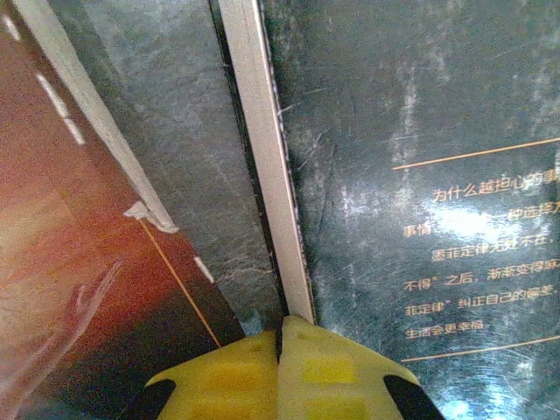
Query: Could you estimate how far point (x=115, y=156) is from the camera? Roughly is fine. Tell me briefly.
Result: Roughly 3 inches.
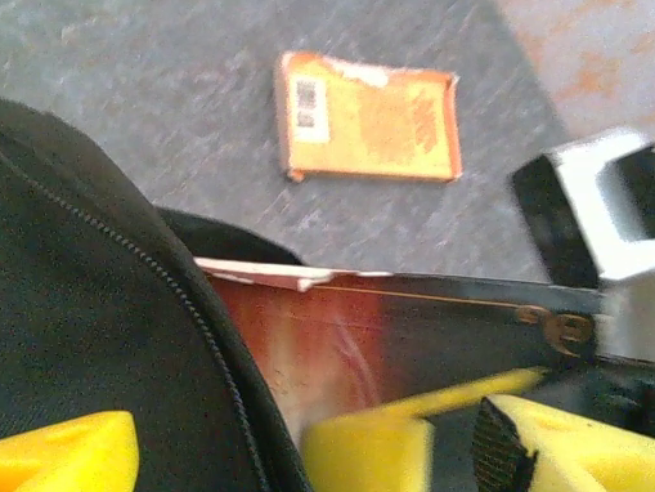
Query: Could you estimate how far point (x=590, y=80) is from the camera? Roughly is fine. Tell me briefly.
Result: Roughly 23 inches.
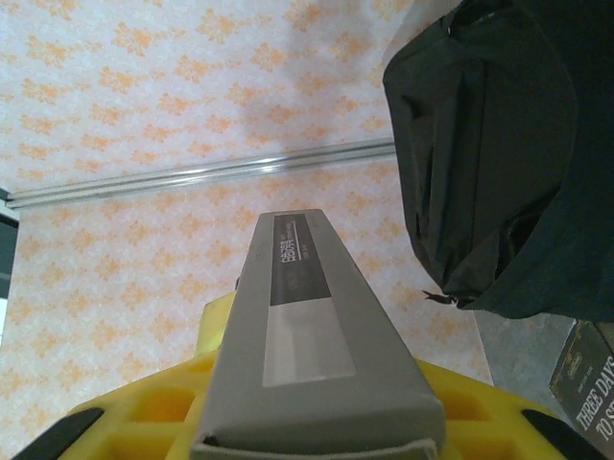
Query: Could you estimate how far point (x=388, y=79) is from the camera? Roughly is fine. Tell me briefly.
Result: Roughly 21 inches.
